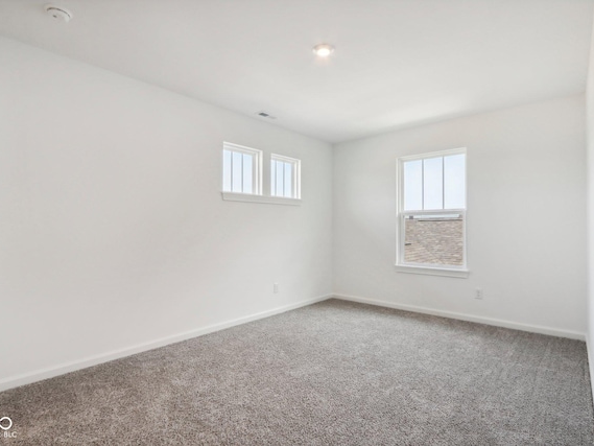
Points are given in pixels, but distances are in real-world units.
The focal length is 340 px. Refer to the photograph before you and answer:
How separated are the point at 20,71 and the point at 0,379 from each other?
2267 millimetres

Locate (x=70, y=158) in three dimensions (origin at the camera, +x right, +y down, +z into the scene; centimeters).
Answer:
(-187, -53, 281)

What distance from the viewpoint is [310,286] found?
5153 millimetres

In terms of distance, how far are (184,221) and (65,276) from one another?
45.4 inches

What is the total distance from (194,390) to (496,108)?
422 cm

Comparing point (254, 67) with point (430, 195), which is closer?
point (254, 67)

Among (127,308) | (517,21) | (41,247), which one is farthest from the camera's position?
(127,308)

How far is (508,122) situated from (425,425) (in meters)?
3.46

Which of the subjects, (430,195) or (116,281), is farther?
(430,195)

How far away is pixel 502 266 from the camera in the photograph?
3890mm

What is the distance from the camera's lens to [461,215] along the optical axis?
168 inches

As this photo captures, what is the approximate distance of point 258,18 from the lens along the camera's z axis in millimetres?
2259

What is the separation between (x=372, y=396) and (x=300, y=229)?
2.91 metres

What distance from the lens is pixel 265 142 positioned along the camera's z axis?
448 centimetres

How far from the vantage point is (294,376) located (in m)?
2.65

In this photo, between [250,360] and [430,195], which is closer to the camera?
[250,360]

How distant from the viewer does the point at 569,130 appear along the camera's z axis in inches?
137

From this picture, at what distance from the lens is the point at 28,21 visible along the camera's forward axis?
232cm

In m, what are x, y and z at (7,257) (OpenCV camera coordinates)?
(-2.11, 0.25, 2.50)

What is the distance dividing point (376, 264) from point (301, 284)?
1162 millimetres

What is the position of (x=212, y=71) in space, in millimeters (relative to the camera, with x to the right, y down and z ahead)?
(-759, -1361, 3039)

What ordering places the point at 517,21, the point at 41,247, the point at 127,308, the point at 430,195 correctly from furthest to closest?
the point at 430,195, the point at 127,308, the point at 41,247, the point at 517,21

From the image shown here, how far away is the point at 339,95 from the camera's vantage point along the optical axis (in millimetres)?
3538
